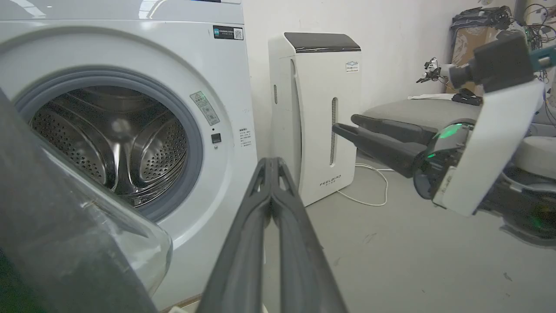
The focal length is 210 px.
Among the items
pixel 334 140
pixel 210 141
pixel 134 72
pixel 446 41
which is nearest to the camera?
pixel 134 72

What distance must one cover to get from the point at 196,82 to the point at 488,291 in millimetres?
969

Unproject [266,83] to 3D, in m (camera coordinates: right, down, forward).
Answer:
(-0.048, -0.342, 1.063)

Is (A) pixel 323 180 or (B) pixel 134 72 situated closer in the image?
(B) pixel 134 72

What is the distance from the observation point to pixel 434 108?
45.98 inches

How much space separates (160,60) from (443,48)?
7.689 feet

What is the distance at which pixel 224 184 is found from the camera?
538 mm

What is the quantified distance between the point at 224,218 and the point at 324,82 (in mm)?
615

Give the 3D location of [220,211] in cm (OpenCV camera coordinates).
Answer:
(-14.2, 15.4, 54.3)

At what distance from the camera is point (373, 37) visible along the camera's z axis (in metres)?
1.342

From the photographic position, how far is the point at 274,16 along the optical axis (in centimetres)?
99.0

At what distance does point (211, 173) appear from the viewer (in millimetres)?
520

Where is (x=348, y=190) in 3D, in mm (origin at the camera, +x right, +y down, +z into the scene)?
(386, 205, 1122)

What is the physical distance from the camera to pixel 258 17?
0.956m

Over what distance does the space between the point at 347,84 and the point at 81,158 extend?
3.265 ft

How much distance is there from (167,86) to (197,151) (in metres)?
0.150

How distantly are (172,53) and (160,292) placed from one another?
55.3 centimetres

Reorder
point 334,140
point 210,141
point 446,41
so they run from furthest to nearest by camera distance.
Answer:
point 446,41 > point 334,140 > point 210,141

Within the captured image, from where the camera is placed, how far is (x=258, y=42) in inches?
38.94

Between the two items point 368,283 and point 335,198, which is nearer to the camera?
point 368,283

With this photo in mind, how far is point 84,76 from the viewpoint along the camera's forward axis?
34.3 cm

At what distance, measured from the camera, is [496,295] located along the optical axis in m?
0.557

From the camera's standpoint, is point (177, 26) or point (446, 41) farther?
point (446, 41)
